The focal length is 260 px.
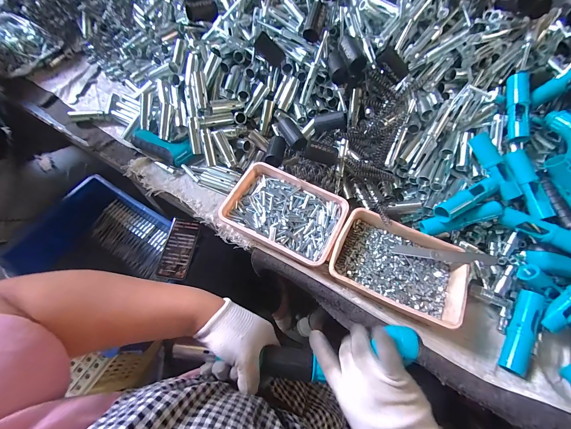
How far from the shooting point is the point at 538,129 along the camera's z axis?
491 millimetres

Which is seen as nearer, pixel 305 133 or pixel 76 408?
pixel 76 408

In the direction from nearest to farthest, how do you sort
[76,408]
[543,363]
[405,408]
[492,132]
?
[76,408]
[405,408]
[543,363]
[492,132]

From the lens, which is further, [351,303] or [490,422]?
[490,422]

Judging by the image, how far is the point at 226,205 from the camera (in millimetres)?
454

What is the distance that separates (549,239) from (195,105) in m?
0.647

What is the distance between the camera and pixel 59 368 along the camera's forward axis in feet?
0.744

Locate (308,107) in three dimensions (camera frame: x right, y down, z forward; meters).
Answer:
(0.049, -0.223, 0.537)

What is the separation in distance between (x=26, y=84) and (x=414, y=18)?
86.0 cm

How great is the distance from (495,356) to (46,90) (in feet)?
3.362

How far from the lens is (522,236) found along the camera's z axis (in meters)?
0.431

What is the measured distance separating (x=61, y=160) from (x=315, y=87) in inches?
27.28

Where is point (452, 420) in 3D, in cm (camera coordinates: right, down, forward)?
(35.9, 44.0, 55.3)

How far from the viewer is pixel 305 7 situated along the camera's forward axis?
53.3 cm

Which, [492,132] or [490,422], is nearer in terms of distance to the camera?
[492,132]

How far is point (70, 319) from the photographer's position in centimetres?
25.2

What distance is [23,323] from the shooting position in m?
0.231

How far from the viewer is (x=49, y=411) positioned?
0.630 feet

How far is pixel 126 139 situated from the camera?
1.776 feet

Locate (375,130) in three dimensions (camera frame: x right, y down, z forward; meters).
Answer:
(0.178, -0.166, 0.507)

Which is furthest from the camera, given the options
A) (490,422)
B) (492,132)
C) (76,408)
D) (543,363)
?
(490,422)

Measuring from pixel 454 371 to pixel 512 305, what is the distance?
5.64 inches

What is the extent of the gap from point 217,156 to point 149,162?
14.3 cm
